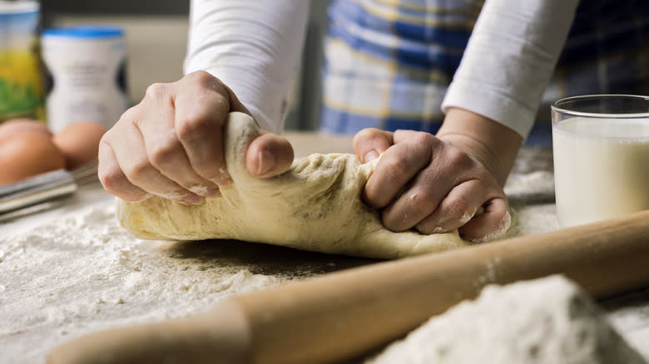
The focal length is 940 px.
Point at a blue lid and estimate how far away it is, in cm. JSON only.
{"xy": [85, 31], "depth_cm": 106.7}
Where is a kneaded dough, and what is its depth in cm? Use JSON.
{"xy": [284, 207], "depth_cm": 63.5}
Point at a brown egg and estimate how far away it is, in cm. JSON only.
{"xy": [79, 142], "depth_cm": 88.9}
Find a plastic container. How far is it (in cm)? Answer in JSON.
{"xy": [85, 75], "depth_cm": 107.1}
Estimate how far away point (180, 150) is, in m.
0.598
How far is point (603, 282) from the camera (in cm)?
58.7
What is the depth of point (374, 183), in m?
0.652
